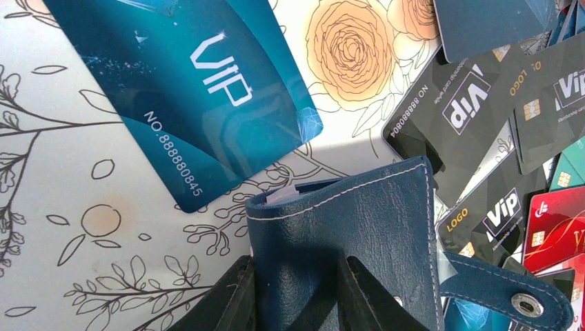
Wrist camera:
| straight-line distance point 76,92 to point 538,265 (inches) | 9.3 |
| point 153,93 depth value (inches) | 3.2 |
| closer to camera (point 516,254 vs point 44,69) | point 44,69 |
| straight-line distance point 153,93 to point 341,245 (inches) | 2.7 |
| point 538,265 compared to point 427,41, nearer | point 427,41 |
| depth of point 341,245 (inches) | 3.6 |
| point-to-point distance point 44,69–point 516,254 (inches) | 8.7 |
